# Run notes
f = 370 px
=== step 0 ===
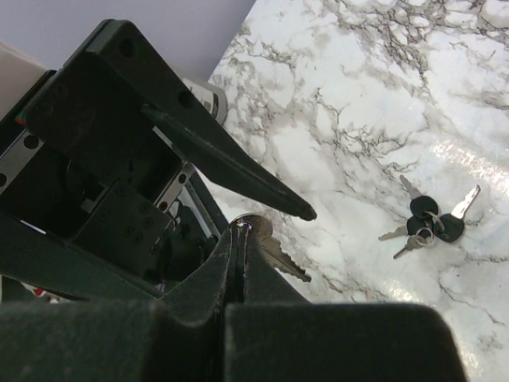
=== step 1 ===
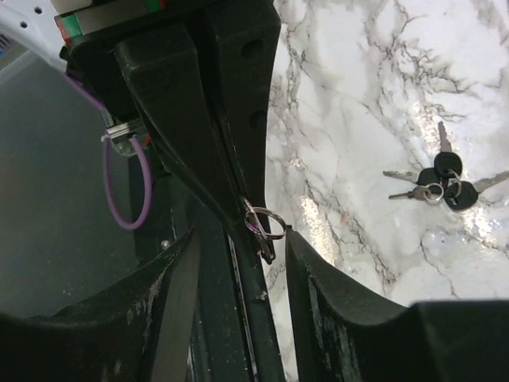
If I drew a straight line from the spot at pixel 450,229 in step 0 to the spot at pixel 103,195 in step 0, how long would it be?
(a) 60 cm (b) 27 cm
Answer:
(b)
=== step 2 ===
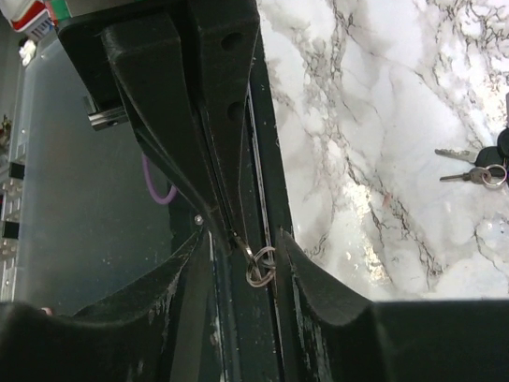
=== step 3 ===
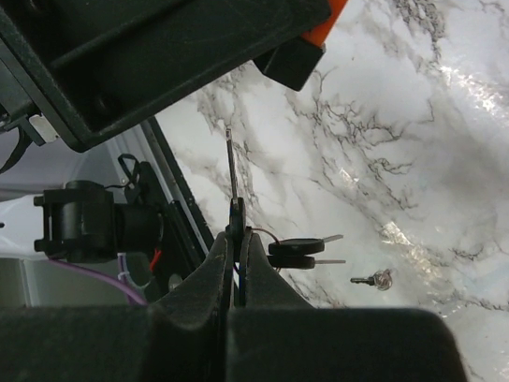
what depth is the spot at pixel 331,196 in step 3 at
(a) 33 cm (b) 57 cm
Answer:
(a)
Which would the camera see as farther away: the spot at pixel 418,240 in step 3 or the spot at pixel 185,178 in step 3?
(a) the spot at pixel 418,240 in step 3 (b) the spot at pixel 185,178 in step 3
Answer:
(b)
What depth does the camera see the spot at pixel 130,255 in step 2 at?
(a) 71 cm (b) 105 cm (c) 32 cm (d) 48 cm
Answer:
(d)
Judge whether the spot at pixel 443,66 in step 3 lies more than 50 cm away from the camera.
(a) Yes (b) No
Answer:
(b)
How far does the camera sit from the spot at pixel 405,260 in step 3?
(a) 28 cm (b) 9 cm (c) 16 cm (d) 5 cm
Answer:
(a)
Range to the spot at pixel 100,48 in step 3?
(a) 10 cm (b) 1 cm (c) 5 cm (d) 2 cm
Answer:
(a)
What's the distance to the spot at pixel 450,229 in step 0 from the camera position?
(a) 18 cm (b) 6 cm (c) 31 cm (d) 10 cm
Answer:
(c)
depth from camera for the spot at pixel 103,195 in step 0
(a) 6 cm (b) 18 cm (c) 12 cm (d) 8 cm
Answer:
(b)
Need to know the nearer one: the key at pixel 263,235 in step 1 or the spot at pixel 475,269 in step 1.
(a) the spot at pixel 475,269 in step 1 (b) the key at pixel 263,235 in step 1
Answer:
(b)
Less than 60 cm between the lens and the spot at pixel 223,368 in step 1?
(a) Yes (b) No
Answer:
(a)
